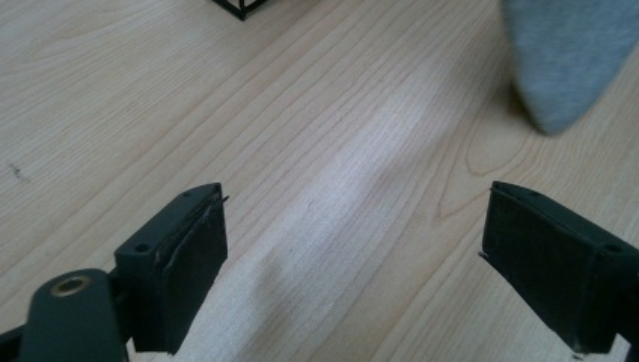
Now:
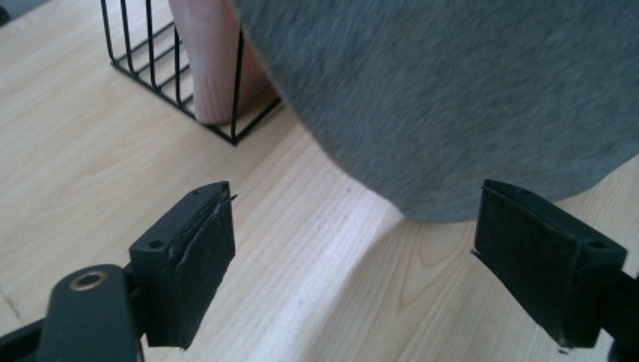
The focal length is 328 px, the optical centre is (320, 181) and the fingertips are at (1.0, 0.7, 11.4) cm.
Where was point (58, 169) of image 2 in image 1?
[24, 31]
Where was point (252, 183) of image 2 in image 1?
[261, 62]
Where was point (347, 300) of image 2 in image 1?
[371, 204]
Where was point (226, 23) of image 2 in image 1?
out of view
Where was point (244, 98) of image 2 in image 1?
out of view
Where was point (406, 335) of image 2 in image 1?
[442, 251]
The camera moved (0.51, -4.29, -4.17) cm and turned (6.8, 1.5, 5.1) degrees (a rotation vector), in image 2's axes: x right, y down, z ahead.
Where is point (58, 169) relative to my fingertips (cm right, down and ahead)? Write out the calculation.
Same point in image 1: (24, 31)
Lens distortion: small
With the camera's turn undone = (24, 31) rotated by (-6.8, -1.5, -5.1) degrees = (10, 99)
Disparity in y = 99 − 169 = -70 px
Pixels from centre = 99 − 181 = -82 px
Depth = (focal length × move down − pixels from centre × move ahead) ÷ disparity = (328 × (-4.29) − (-82) × (-4.17)) ÷ (-70) = (-1407.12 − 341.94) ÷ (-70) = -1749.06 ÷ (-70) = 25.0 cm
Right of the camera ≈ -20.2 cm
Down from the camera ≈ -0.9 cm
From the fingertips = (right, down, depth) − fingertips = (-20.2, -0.9, 25.0) − (1.0, 0.7, 11.4) = (-21.2, -1.6, 13.6) cm
Would closing now pinch that exact spot? no
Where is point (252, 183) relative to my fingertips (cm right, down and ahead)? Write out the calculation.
Same point in image 1: (261, 62)
Lens distortion: small
With the camera's turn undone = (261, 62) rotated by (-6.8, -1.5, -5.1) degrees = (246, 110)
Disparity in y = 110 − 183 = -73 px
Pixels from centre = 110 − 181 = -71 px
Depth = (focal length × move down − pixels from centre × move ahead) ÷ disparity = (328 × (-4.29) − (-71) × (-4.17)) ÷ (-73) = (-1407.12 − 296.07) ÷ (-73) = -1703.19 ÷ (-73) = 23.3 cm
Right of the camera = (x − centre x) × depth ÷ focal length = (252 − 320) × 23.3 ÷ 328 = -4.8 cm
Down from the camera = (y − centre y) × depth ÷ focal length = (183 − 181) × 23.3 ÷ 328 = 0.1 cm
From the fingertips = (right, down, depth) − fingertips = (-4.8, 0.1, 23.3) − (1.0, 0.7, 11.4) = (-5.8, -0.6, 11.9) cm
Would closing now pinch that exact spot? no
